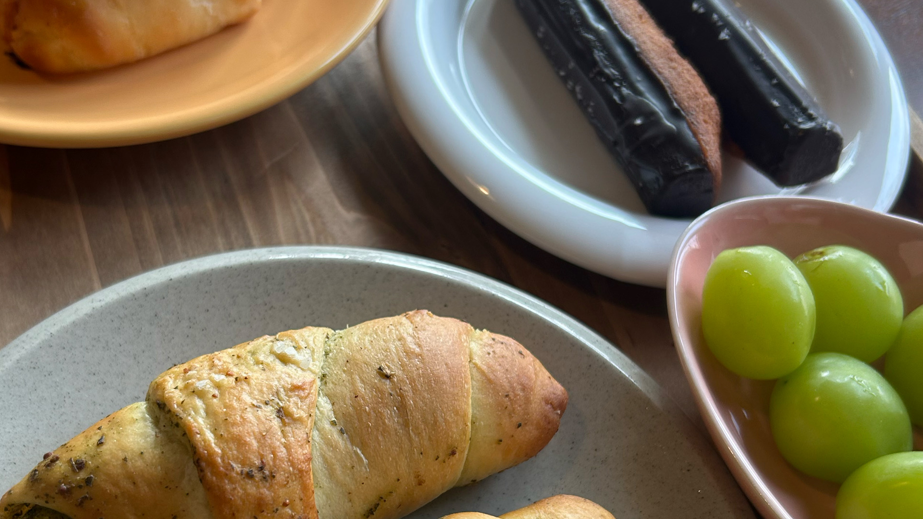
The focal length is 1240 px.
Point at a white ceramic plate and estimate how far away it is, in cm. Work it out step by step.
Position in the image: (546, 129)
Opposite edges: (380, 54), (904, 92)
Size in pixels = sqrt((904 - 380)^2 + (92 - 54)^2) = 525 px
Real size ≈ 16.4 cm
Depth = focal length * real size / size in pixels = 1240 * 16.4 / 525 = 38.7 cm
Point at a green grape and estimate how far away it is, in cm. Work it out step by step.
Position in the image: (837, 416)
Opposite edges: (772, 410), (909, 424)
Size in pixels = sqrt((909 - 772)^2 + (424 - 410)^2) = 138 px
Real size ≈ 3.3 cm
Depth = focal length * real size / size in pixels = 1240 * 3.3 / 138 = 29.7 cm
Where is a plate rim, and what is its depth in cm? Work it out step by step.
Position in the image: (510, 172)
Opposite edges: (389, 89), (905, 101)
Size in pixels = sqrt((905 - 389)^2 + (101 - 89)^2) = 516 px
Real size ≈ 15.0 cm
Depth = focal length * real size / size in pixels = 1240 * 15.0 / 516 = 36.0 cm
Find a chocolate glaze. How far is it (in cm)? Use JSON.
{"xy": [604, 74], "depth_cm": 36.7}
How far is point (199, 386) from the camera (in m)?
0.266
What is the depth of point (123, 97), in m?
0.363
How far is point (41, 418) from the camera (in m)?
0.291
